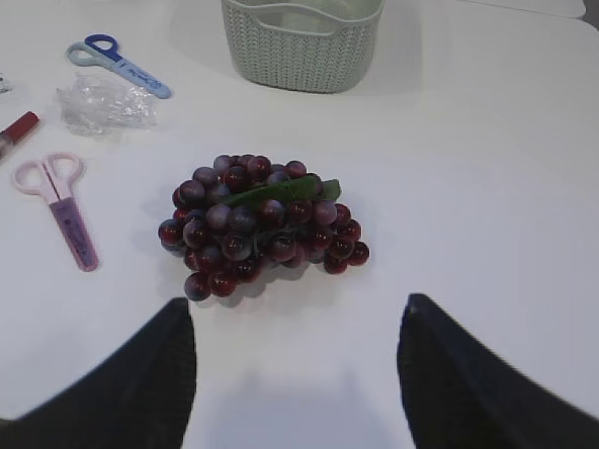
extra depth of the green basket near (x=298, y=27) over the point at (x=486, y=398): 37.0 centimetres.
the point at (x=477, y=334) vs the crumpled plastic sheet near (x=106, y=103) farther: The crumpled plastic sheet near (x=106, y=103).
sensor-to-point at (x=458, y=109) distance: 50.6 centimetres.
